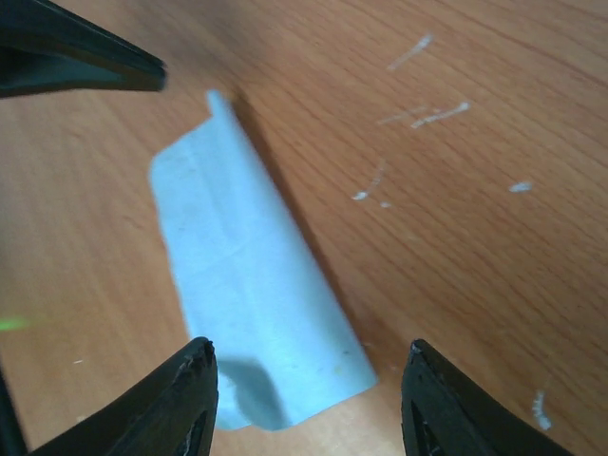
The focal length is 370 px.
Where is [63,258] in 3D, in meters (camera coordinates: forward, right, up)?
(0.209, -0.137, -0.019)

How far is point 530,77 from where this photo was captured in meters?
0.12

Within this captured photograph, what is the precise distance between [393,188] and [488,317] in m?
0.05

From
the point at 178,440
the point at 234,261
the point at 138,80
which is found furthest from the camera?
the point at 234,261

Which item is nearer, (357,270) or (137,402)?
(137,402)

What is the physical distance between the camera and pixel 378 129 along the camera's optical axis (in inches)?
5.71

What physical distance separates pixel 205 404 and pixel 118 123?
17.9cm

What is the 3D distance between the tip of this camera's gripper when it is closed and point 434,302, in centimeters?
5.3

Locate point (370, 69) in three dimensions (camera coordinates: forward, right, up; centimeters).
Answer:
(15.1, 2.7, 6.4)

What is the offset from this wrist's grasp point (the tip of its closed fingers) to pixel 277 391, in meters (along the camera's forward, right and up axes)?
(0.044, -0.011, -0.030)

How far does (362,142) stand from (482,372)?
3.60 inches

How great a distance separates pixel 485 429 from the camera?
55 millimetres

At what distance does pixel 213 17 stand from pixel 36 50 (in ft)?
0.34

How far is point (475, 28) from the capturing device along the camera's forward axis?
13.6cm

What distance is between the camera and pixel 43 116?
24.3cm

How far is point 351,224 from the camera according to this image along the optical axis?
143mm

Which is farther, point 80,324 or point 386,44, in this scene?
point 80,324

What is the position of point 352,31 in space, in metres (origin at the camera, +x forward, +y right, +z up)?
(0.157, 0.021, 0.083)

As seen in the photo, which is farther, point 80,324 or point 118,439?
point 80,324

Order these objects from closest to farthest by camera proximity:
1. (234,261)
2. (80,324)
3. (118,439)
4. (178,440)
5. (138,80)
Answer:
(118,439) < (178,440) < (138,80) < (234,261) < (80,324)

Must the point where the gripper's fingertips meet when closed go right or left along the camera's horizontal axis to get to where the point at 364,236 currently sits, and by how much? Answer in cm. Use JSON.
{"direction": "right", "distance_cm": 2.1}

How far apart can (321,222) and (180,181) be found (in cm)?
7.8

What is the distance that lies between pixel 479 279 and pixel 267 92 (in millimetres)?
119

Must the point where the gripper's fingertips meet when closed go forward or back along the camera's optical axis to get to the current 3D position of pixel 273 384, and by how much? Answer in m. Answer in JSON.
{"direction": "forward", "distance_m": 0.046}

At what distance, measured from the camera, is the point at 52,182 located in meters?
0.23

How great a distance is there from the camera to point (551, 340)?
0.11 metres

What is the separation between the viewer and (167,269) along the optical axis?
0.580 ft
